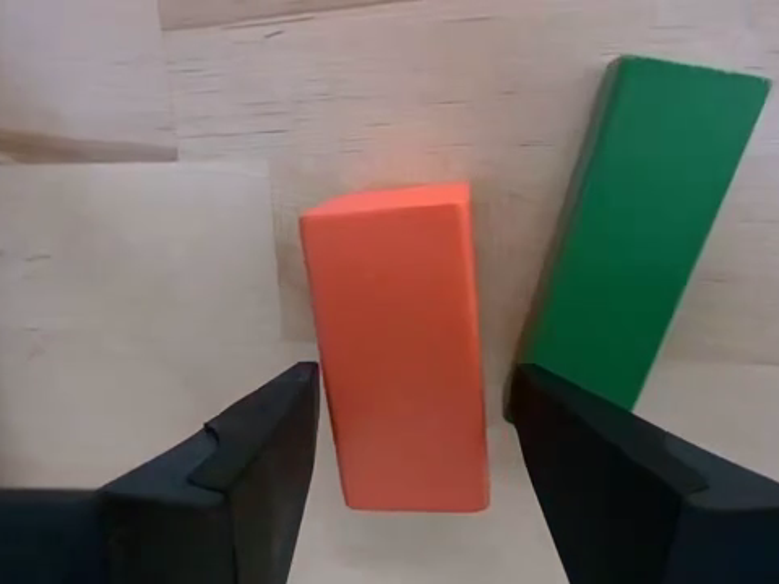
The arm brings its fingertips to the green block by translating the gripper 40 mm to the right, 34 mm up and 2 mm back.
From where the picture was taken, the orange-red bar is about 88 mm away.
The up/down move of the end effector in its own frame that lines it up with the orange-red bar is 18 mm up.
